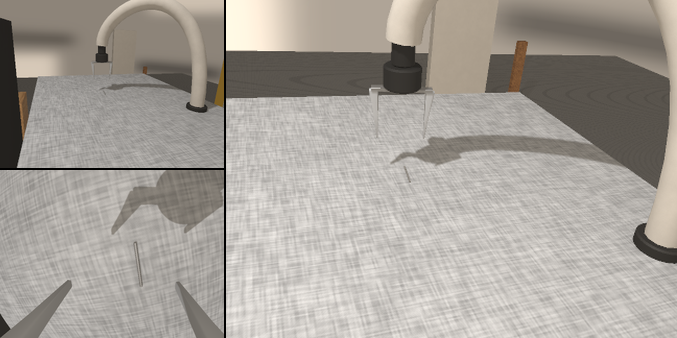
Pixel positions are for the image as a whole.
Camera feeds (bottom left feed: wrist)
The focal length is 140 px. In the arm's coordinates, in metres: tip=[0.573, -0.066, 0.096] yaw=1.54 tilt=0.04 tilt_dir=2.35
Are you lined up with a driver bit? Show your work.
Driver bit: pixel (137, 264)
Spot straight below the gripper: (125, 256)
Offset right in the image ≈ 0.016 m
Offset up in the image ≈ -0.010 m
Image right, in the arm's axes = (cos(yaw), sin(yaw)) = (cos(1.54), sin(1.54)) = (0.031, 1.000)
Image up, in the arm's axes = (-sin(yaw), cos(yaw)) = (-1.000, 0.031)
Move = offset right · image right + offset up · image up = 0.016 · (0.031, 1.000) + (-0.010) · (-1.000, 0.031) = (0.010, 0.016) m
Target = tip + move = (0.573, -0.066) + (0.010, 0.016) = (0.583, -0.050) m
Length of the move = √(0.010² + 0.016²) = 0.019 m
Lined up (within 0.02 m)? 0.019 < 0.02, so yes
